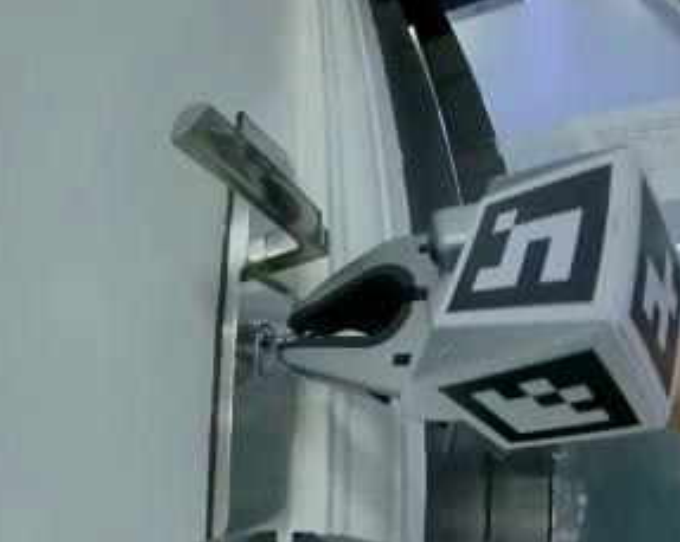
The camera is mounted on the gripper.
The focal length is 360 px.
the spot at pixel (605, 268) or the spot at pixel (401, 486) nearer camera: spot at pixel (605, 268)
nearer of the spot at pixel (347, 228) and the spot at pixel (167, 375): spot at pixel (167, 375)
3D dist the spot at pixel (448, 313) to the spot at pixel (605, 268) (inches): 2
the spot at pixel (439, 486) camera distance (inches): 18
